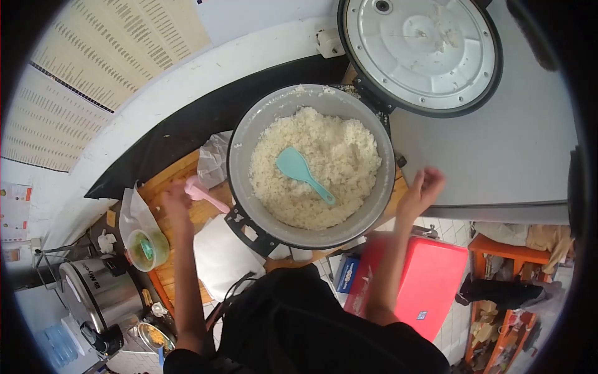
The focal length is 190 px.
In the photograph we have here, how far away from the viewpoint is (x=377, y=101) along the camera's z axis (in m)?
0.38

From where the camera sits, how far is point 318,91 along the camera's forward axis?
394 mm

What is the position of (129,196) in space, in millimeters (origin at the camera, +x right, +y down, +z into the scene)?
(-704, 11, 605)

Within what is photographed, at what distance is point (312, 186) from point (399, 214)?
237mm

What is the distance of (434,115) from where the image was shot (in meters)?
0.33

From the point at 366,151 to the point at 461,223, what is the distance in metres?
2.12

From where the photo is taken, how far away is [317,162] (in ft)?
1.66

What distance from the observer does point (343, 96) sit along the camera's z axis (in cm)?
39.5

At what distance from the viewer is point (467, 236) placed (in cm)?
142.6

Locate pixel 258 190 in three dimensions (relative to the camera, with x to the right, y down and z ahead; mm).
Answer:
(-90, -8, 521)

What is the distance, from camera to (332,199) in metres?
0.50

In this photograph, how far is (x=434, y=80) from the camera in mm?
268

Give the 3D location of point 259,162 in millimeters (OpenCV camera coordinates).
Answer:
(-87, -83, 510)

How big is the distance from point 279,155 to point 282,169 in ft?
0.12

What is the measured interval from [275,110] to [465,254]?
30.30 inches

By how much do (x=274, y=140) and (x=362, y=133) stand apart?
0.758 ft

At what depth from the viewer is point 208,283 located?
2.154 feet
